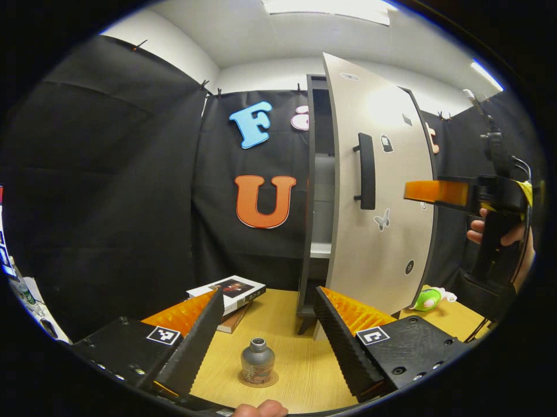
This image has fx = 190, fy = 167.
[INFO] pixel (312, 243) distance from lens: 463 mm
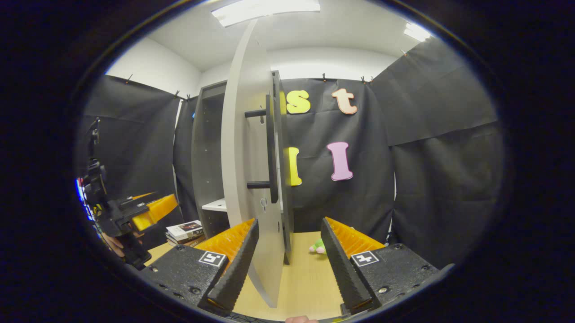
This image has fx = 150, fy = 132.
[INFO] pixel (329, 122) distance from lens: 974 mm
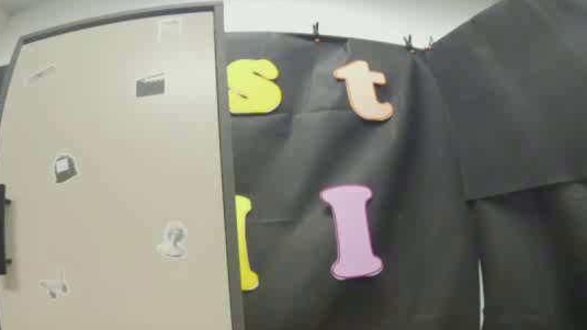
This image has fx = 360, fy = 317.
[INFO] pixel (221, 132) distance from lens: 459 mm
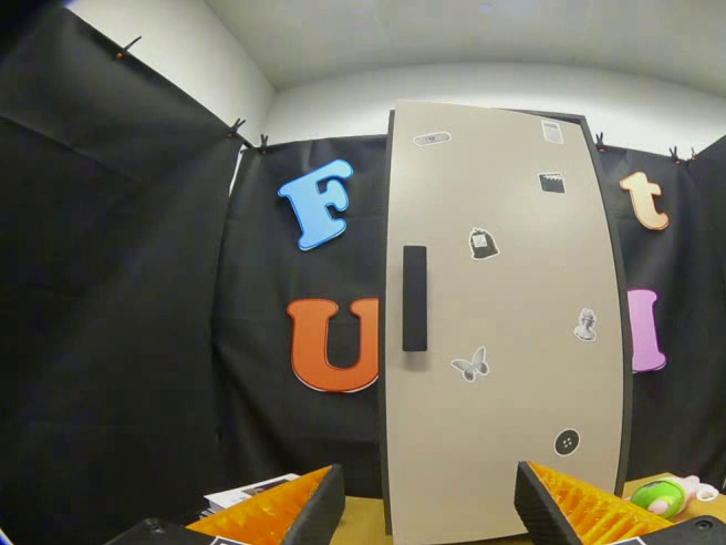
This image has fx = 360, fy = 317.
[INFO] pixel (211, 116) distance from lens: 1118 mm
